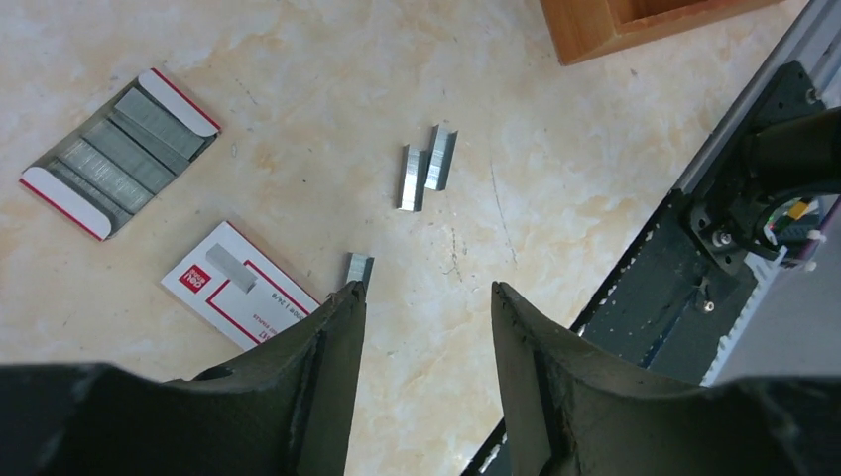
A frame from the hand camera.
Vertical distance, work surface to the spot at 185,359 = 0.0 cm
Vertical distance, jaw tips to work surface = 9.3 cm
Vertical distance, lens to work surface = 23.2 cm
